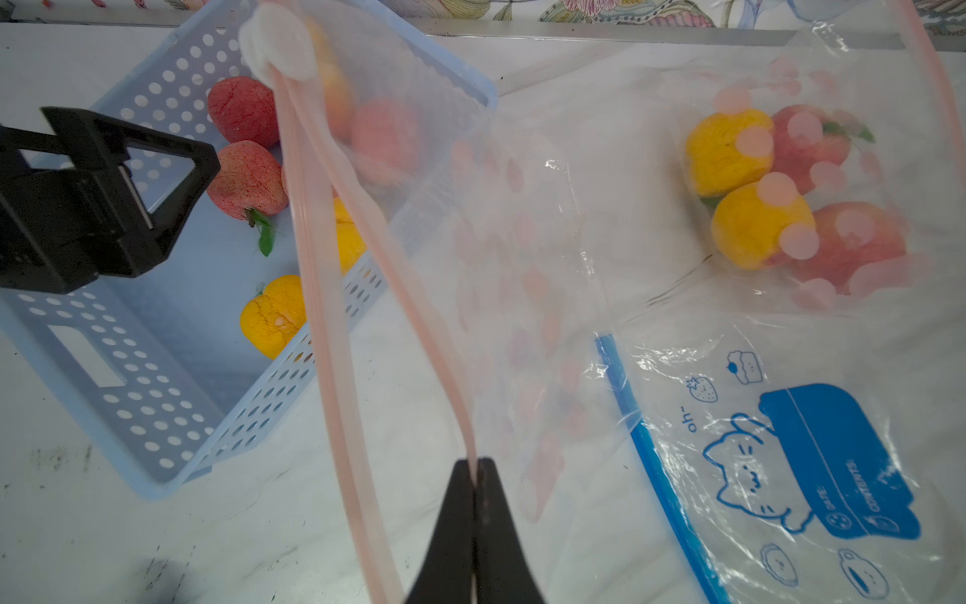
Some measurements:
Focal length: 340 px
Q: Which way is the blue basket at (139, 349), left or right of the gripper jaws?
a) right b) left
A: b)
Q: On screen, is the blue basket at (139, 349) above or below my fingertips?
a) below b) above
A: b)
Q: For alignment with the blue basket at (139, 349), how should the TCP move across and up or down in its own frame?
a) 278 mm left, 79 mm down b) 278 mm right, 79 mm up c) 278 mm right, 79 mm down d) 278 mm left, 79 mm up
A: a)
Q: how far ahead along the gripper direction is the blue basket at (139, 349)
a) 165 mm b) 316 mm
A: a)
